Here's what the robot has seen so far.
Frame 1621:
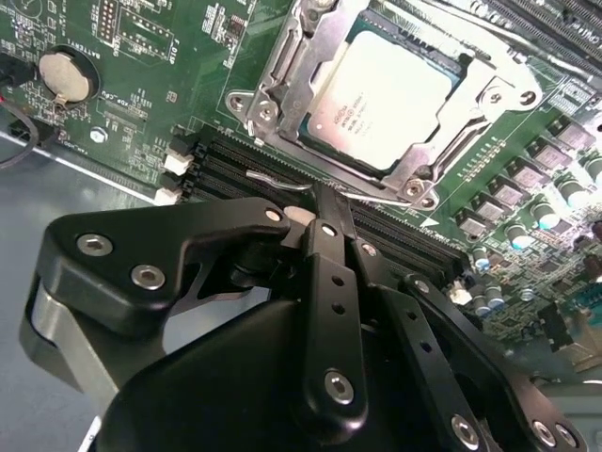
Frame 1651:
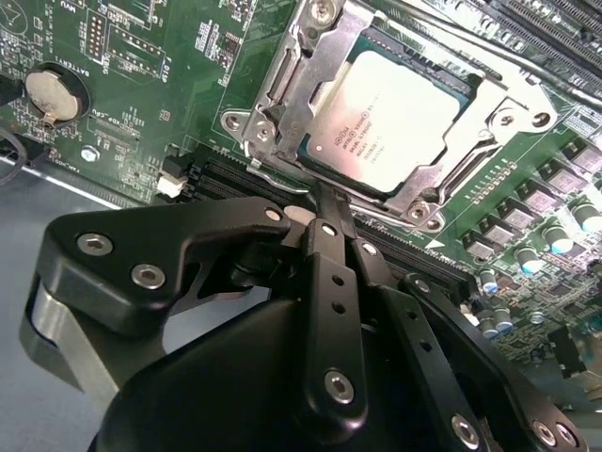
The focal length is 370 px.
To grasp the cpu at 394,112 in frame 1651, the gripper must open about 4.5 centimeters.
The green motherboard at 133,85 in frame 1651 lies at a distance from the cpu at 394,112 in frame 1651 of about 9.9 centimeters.
